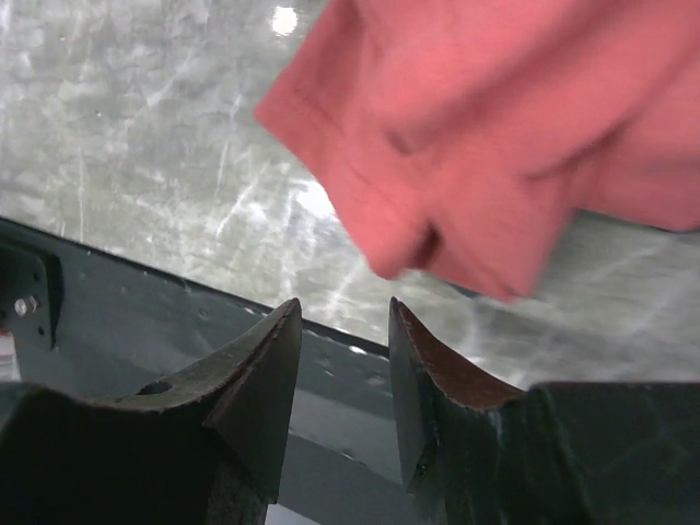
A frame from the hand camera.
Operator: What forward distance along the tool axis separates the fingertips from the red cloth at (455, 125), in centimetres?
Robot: 2.2 cm
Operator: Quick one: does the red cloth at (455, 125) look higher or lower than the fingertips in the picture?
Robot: higher
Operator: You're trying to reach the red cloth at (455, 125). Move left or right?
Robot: right
